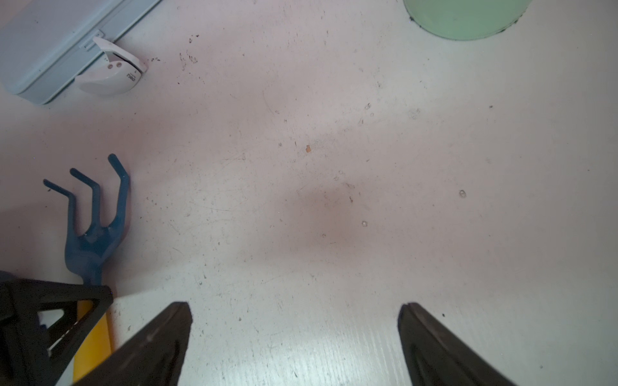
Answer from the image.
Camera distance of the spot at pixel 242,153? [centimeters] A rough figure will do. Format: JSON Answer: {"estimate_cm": 20}
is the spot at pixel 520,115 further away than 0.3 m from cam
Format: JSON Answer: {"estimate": false}
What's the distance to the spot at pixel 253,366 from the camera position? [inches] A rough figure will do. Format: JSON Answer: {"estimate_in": 7}
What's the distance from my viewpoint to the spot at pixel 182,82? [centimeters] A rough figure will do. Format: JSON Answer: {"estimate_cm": 23}
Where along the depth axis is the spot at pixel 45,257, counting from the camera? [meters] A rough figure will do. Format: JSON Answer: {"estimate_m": 0.21}
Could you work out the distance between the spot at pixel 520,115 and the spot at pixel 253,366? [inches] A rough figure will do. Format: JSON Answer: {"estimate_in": 11}
